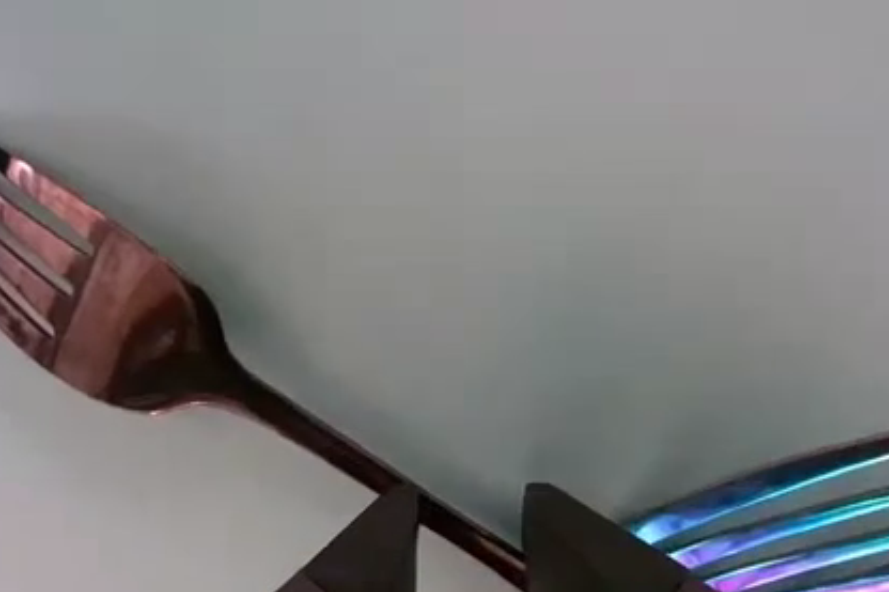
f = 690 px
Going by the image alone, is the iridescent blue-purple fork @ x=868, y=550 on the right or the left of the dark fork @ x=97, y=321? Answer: right
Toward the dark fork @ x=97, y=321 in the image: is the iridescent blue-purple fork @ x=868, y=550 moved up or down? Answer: up
